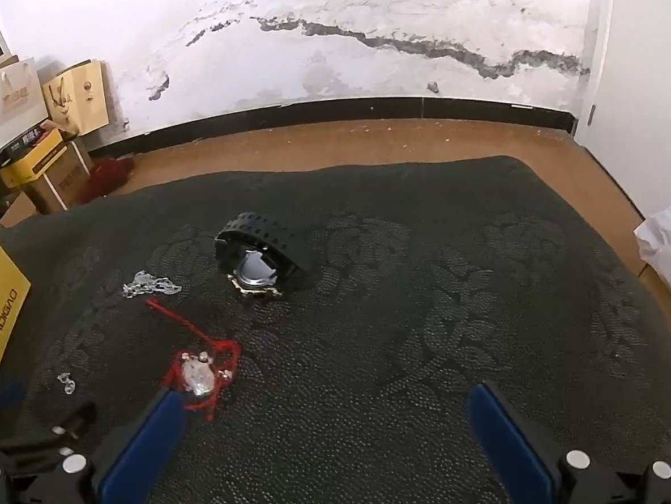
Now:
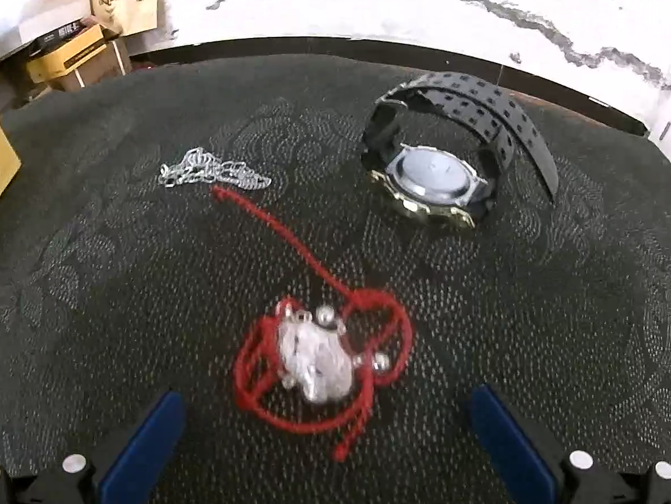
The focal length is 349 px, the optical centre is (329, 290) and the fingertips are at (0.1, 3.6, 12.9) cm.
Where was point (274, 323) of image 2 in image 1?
[180, 363]
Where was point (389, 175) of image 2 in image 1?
[235, 275]
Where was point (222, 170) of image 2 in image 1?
[156, 284]
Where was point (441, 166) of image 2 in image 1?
[261, 264]
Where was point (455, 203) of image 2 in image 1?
[268, 284]
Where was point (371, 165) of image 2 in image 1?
[226, 271]
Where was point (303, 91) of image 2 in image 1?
[200, 216]
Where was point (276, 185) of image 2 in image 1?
[183, 289]
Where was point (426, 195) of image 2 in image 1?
[253, 283]
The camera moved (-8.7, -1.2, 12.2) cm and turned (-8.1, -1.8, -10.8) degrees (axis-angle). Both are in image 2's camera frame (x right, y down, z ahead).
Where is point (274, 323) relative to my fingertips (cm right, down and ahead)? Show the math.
Match in image 1: (180, 363)
Lens distortion: too large to triangulate
Depth by eye ≈ 12.0 cm
Right of the camera = (x - centre x) · depth / focal length = (274 - 329) · 12.0 / 349 = -1.9 cm
Down from the camera = (y - centre y) · depth / focal length = (323 - 290) · 12.0 / 349 = 1.1 cm
From the fingertips = (right, down, depth) - fingertips = (-1.9, 1.1, 12.0) - (0.1, 3.6, 12.9) = (-2.0, -2.5, -0.9) cm
Would the fingertips close on that exact spot? no
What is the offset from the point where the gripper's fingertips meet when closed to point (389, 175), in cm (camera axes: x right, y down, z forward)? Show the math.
Match in image 1: (235, 275)
Lens distortion: small
Corrected for the turn = (235, 275) rotated by (8.1, 1.8, 10.8) degrees = (254, 209)
Parallax in x = 254 - 389 = -135 px
Pixels from centre = 254 - 329 = -75 px
Depth = (focal length · move right - pixels from centre · move ahead) / parallax = (349 · (-8.7) - (-75) · 12.2) / (-135) = (-3036.3 - (-915)) / (-135) = -2121.3 / (-135) = 15.7 cm
Right of the camera ≈ 2.9 cm
Down from the camera ≈ -5.5 cm
From the fingertips = (right, down, depth) - fingertips = (2.9, -5.5, 15.7) - (0.1, 3.6, 12.9) = (2.8, -9.1, 2.8) cm
Would the fingertips close on that exact spot? no
